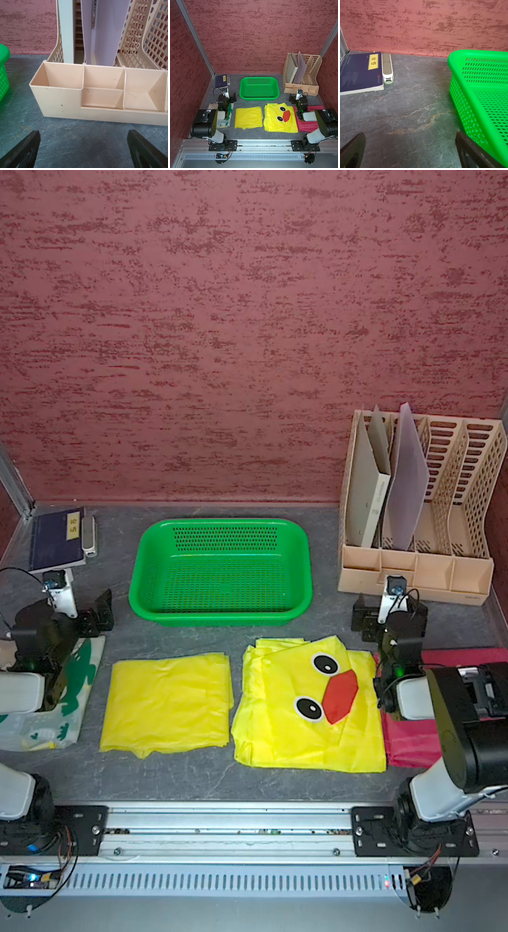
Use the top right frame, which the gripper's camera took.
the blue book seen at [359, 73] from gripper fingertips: 0.264 meters
